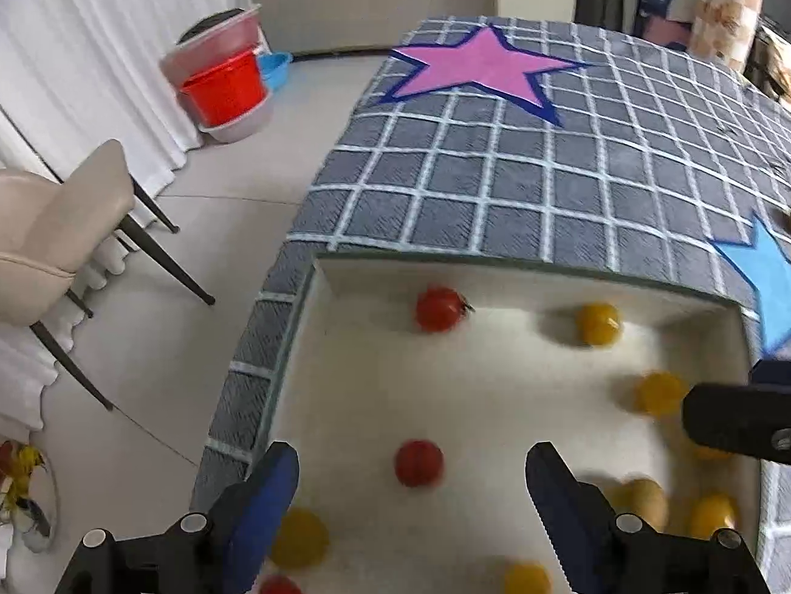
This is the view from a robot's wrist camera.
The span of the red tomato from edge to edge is 2.0 cm.
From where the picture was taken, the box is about 16.9 cm away.
